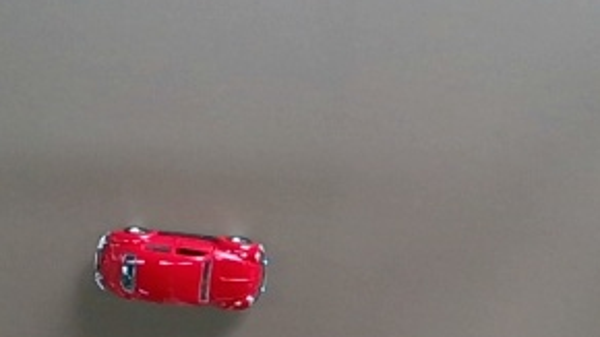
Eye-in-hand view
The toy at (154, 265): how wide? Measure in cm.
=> Approx. 4.4 cm.
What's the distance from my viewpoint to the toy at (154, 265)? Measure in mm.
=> Approx. 508 mm.
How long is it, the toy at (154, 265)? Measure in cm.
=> Approx. 11.1 cm.
